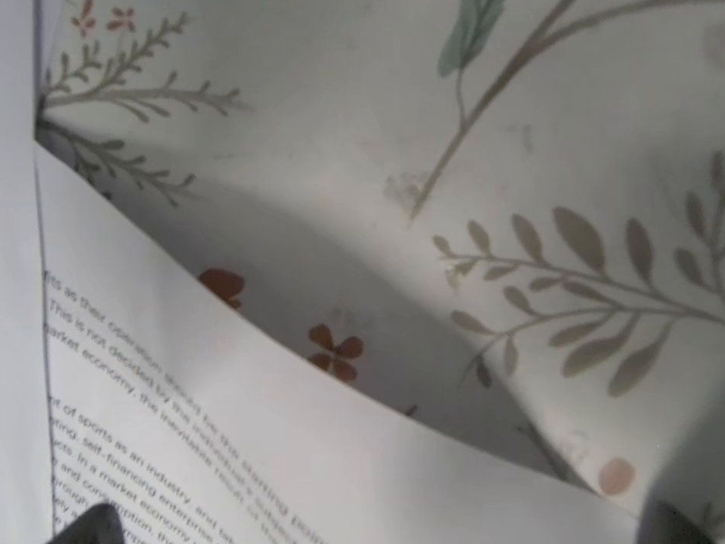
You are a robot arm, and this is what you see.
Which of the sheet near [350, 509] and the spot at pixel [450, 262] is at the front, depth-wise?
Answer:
The spot at pixel [450, 262].
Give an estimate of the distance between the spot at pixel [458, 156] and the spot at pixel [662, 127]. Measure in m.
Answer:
Approx. 0.030 meters.
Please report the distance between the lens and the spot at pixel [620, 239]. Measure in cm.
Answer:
Approx. 7.9 centimeters.
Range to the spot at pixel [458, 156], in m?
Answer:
Approx. 0.082 meters.
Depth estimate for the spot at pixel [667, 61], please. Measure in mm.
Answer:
Approx. 68 millimeters.
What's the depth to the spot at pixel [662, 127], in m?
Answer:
Approx. 0.071 meters.
